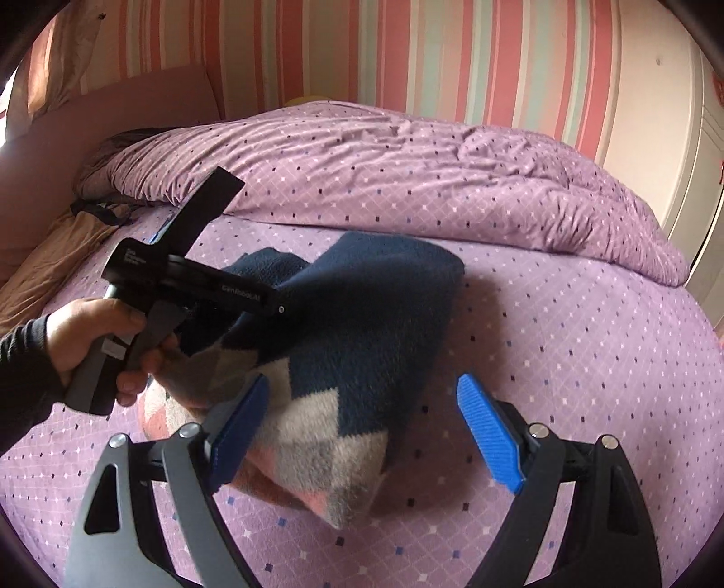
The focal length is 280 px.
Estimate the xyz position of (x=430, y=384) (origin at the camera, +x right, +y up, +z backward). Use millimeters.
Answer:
(72, -93, -283)

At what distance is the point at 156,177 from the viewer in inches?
19.93

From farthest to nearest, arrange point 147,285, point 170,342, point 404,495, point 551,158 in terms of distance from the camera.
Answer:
point 551,158 > point 404,495 > point 170,342 > point 147,285

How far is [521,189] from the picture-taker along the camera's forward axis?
17.86 inches

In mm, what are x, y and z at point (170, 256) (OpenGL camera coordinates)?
(-120, 26, -143)

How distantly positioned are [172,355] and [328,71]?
4.677 feet

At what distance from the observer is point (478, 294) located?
0.382 m

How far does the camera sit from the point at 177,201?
0.541 m

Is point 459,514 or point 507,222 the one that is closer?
point 459,514

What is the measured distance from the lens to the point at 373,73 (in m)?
0.998

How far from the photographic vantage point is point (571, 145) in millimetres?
957

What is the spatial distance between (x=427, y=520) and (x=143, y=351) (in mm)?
264

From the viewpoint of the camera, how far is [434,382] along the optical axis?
0.934 ft

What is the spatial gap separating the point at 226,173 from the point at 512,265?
1.470ft

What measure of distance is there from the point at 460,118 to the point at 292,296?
1292mm

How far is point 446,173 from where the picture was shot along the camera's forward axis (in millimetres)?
468

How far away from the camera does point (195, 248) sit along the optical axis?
0.451 m

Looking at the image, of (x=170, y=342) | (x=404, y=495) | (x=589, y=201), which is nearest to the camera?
(x=170, y=342)

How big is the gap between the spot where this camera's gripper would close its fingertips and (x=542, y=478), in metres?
0.092

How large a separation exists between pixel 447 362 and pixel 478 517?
17.6 centimetres

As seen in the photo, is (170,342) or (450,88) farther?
(450,88)

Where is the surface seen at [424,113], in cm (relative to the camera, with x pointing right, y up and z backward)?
(29.2, 87.5, -109.4)

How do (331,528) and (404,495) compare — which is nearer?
(331,528)

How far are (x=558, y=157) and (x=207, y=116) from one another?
1.640m

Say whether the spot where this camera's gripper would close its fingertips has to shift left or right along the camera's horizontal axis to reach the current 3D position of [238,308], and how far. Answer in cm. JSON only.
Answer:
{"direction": "left", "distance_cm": 8.3}

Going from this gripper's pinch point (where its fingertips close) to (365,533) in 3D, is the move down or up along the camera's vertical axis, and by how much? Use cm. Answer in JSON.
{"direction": "down", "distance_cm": 16.3}

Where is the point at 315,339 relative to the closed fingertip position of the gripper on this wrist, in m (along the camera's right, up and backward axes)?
(-0.038, 0.004, -0.085)
